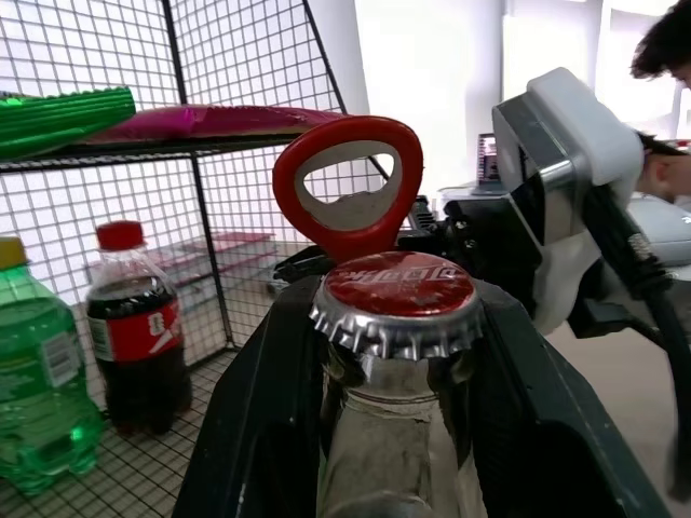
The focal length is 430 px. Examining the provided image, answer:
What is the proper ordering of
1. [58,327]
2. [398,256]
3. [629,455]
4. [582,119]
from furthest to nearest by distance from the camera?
[58,327] > [582,119] > [398,256] > [629,455]

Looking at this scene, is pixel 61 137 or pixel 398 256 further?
pixel 61 137

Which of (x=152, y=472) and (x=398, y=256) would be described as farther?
(x=152, y=472)

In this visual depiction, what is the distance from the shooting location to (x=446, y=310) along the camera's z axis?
68 mm

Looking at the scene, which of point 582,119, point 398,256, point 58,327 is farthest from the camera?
point 58,327

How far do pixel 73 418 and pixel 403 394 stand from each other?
30.3 cm

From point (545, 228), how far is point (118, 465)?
30.5 centimetres

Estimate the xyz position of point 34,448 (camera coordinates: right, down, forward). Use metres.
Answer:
(-0.199, 0.120, 0.266)

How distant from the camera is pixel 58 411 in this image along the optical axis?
0.911 ft

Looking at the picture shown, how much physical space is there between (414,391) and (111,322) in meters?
0.291

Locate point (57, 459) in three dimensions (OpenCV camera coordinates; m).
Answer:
(-0.189, 0.130, 0.273)

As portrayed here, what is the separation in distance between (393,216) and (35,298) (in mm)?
247

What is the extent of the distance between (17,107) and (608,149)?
0.180m

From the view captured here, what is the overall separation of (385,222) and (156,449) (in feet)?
0.940

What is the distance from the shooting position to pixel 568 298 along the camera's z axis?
169 mm

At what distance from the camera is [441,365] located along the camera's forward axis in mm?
68

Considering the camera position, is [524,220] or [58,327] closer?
[524,220]

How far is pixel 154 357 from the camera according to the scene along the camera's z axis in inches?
12.52

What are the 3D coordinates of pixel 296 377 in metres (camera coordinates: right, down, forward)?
(-0.008, 0.018, 0.064)

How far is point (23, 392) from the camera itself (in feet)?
0.851

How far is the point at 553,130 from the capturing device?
0.131m

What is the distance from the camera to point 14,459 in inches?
10.23

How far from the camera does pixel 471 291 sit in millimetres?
75
